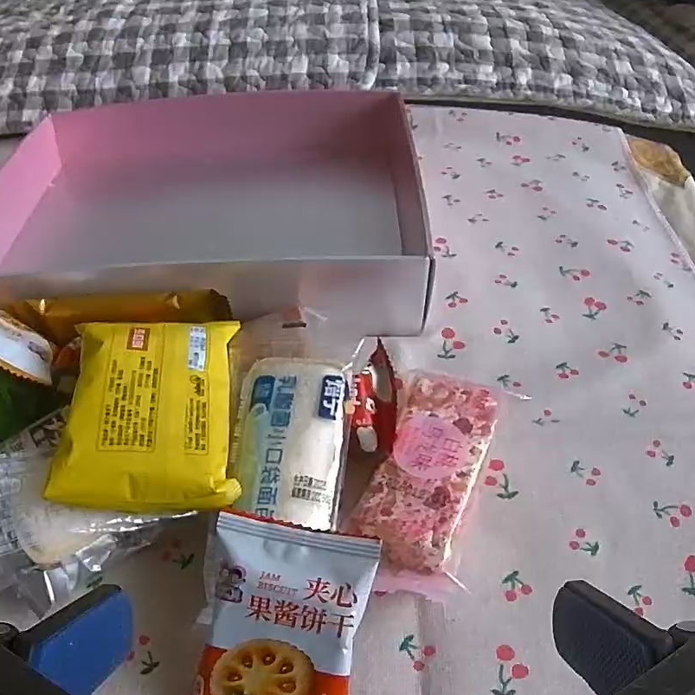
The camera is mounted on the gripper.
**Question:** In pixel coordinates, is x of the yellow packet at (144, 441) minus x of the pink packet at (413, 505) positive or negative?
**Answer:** Negative

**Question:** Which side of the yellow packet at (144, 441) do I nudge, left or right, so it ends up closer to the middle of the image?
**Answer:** Left

